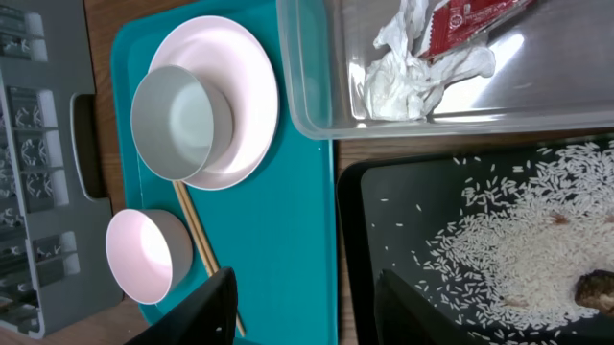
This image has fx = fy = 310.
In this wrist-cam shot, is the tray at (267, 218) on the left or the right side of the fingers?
left

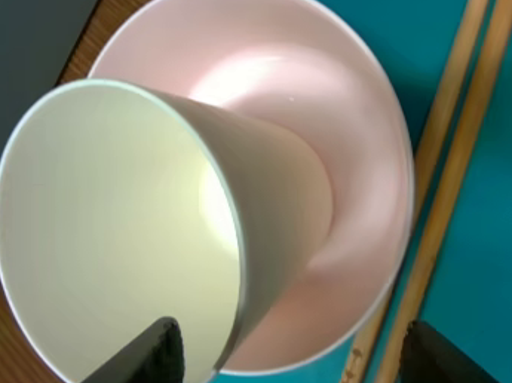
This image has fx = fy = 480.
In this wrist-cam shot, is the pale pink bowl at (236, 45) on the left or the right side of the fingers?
left

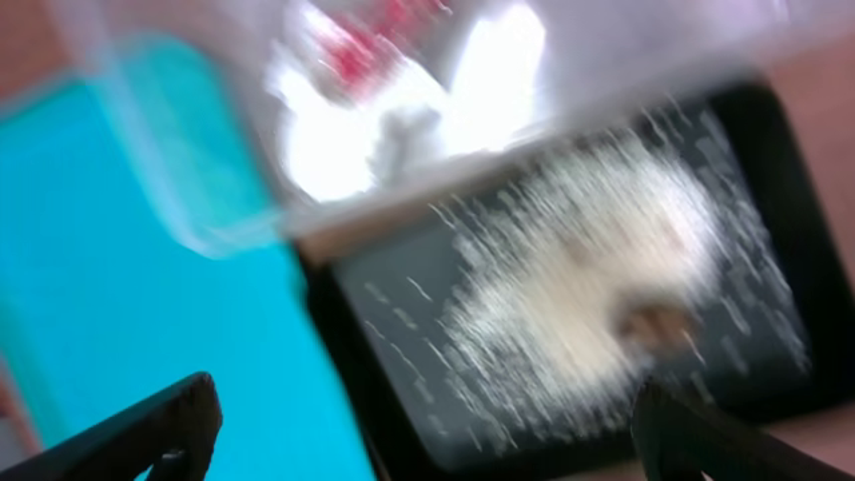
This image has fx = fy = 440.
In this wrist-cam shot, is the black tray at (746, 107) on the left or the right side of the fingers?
right

